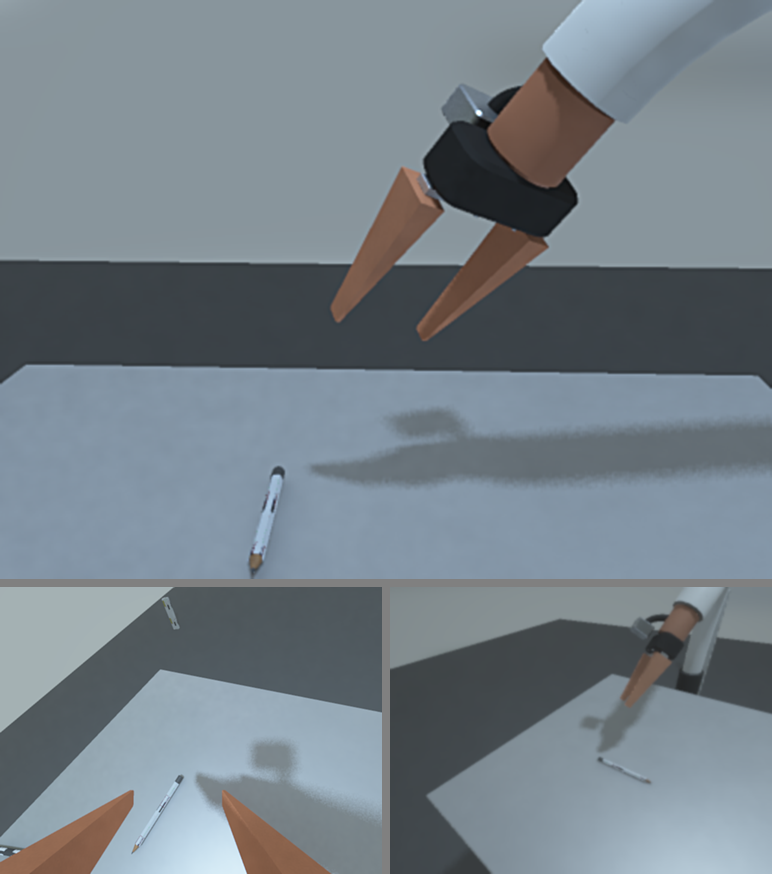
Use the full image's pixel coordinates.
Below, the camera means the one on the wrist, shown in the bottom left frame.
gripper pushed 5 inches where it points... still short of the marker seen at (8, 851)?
Yes.

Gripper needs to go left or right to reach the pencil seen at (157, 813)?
Left.

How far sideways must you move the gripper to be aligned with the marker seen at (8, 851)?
14.1 inches to the left.

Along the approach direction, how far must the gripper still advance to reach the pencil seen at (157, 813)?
Approximately 4.7 inches.

